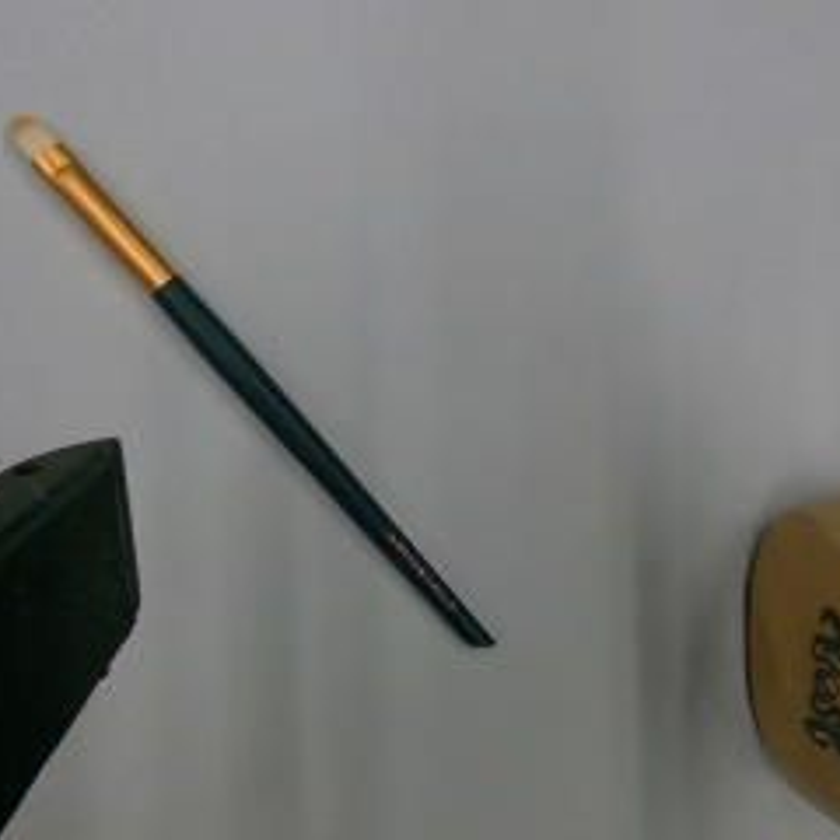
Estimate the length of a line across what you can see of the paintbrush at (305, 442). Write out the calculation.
Physical size ≈ 15.3 cm
Opposite edges: (15, 120), (488, 645)
Size in the image = sqrt((488 - 15)^2 + (645 - 120)^2) = 707 px
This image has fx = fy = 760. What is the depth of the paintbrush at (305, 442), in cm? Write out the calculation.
Distance from the camera = focal length * physical size / size in the image = 760 * 15.3 / 707 = 16.4 cm
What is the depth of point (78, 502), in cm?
7.1
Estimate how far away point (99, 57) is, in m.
0.163
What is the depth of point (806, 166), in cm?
21.4
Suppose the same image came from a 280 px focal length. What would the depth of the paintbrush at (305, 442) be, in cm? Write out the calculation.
Distance from the camera = focal length * physical size / size in the image = 280 * 15.3 / 707 = 6.1 cm
